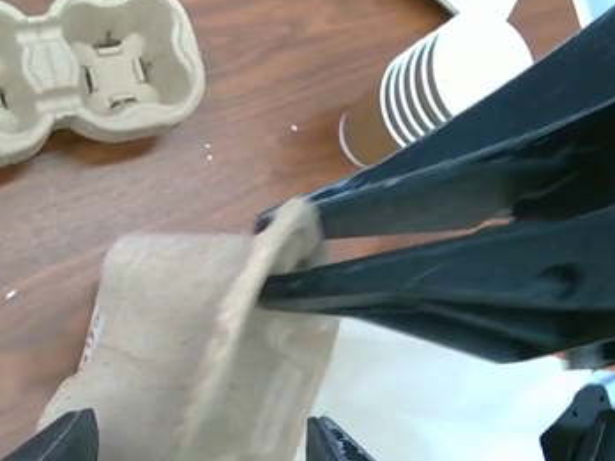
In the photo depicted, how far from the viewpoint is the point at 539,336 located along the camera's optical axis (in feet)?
0.592

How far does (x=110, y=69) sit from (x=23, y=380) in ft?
0.793

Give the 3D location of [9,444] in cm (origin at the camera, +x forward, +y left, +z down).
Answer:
(47.0, 21.8, 15.5)

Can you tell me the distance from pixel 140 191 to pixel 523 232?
43.2 cm

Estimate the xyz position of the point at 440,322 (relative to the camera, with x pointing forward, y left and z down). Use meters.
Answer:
(0.186, -0.035, 0.025)

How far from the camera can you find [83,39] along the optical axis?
0.507 m

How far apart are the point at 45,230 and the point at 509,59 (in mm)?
361

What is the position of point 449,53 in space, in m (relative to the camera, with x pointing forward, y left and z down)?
(0.501, -0.096, -0.120)

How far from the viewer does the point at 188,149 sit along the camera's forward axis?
0.570m

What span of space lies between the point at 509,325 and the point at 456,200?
3.5 cm

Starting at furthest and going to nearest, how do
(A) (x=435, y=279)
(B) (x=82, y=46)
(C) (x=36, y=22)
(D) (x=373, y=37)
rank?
(D) (x=373, y=37) > (B) (x=82, y=46) > (C) (x=36, y=22) > (A) (x=435, y=279)

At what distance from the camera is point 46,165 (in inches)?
20.30

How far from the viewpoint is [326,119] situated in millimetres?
634

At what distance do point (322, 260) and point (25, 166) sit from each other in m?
0.383

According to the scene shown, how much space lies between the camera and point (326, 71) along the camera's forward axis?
641 mm

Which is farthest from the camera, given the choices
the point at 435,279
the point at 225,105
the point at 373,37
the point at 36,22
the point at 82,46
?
the point at 373,37

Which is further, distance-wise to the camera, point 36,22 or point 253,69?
point 253,69

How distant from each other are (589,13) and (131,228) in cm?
58.4

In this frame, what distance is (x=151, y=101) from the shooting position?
1.750ft

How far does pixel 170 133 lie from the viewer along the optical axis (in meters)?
0.565

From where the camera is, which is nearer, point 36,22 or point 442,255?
point 442,255

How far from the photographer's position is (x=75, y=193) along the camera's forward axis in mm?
521
